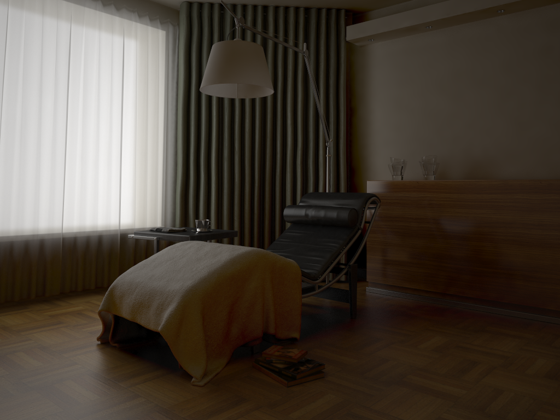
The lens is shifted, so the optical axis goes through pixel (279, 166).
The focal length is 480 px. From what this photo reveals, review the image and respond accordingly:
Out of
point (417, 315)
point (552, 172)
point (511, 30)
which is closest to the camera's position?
point (417, 315)

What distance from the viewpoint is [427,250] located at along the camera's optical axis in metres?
3.56

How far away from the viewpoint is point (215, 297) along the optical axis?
7.29 ft

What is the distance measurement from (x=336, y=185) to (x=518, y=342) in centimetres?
203

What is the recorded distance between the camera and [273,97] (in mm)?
4361

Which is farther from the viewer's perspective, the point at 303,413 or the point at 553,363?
the point at 553,363

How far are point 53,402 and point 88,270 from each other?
77.7 inches

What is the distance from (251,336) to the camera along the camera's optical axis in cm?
236

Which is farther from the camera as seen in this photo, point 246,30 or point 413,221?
point 246,30

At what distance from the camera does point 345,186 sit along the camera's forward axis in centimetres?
432

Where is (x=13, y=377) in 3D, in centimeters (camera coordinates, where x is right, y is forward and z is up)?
(-114, 207, -90)

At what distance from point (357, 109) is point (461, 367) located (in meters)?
2.72

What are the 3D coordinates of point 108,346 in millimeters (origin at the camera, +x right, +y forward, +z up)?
(-883, 2487, -926)

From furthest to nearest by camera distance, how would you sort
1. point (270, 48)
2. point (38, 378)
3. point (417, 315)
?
point (270, 48) → point (417, 315) → point (38, 378)

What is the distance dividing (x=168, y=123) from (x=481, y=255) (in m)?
2.73

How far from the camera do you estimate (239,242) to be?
13.9 ft

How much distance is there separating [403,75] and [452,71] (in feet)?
1.42

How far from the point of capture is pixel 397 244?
3.72m

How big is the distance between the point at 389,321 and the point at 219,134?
2191 millimetres

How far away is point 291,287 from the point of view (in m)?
2.61

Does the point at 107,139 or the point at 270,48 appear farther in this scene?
the point at 270,48

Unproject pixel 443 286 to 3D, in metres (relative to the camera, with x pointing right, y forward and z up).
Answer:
(1.18, 3.47, -0.86)

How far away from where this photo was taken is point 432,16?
383cm
